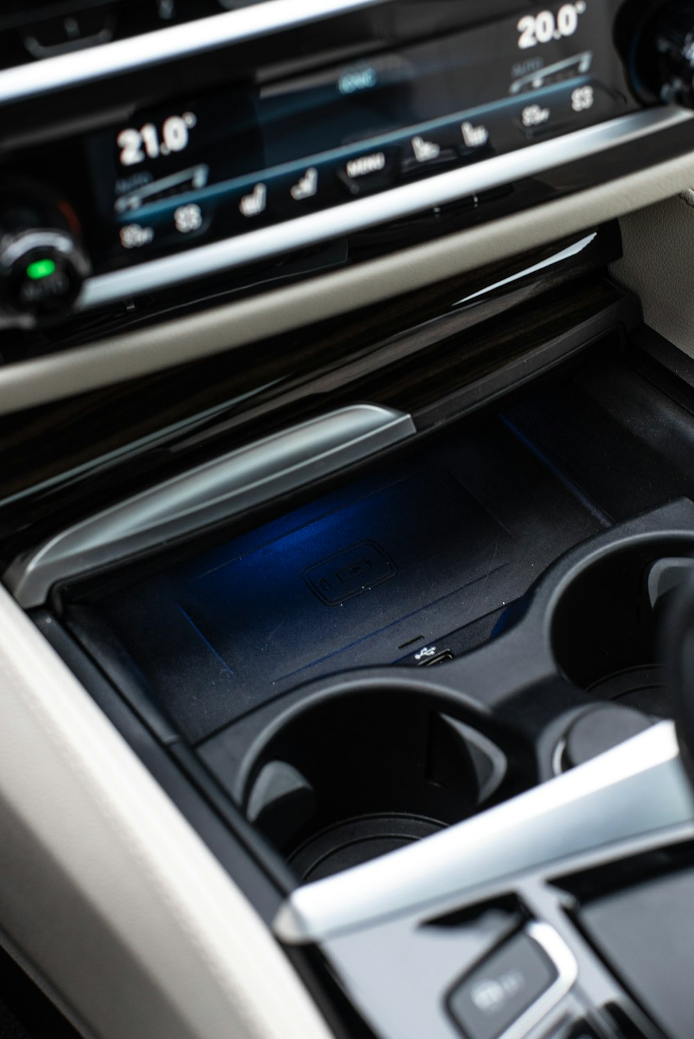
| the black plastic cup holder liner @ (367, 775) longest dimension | 8.3 centimeters. |
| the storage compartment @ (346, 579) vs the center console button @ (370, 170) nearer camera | The center console button. |
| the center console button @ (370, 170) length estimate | 1.8 centimeters. |
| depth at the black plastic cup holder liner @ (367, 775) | 59.5 centimeters. |
